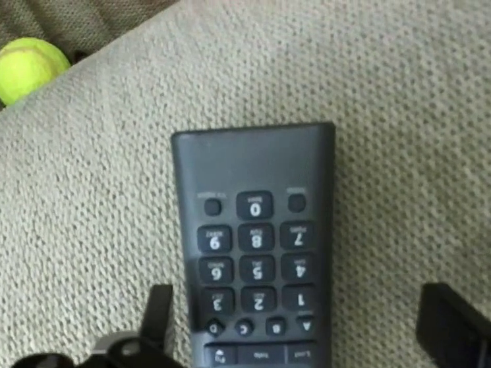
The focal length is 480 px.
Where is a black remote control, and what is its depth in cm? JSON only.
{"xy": [254, 264], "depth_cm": 14.6}
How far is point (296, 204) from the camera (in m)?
0.143
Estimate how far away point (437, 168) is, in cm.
16.1
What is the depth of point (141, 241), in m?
0.179
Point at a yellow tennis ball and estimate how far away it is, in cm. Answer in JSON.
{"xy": [28, 70], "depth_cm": 35.3}
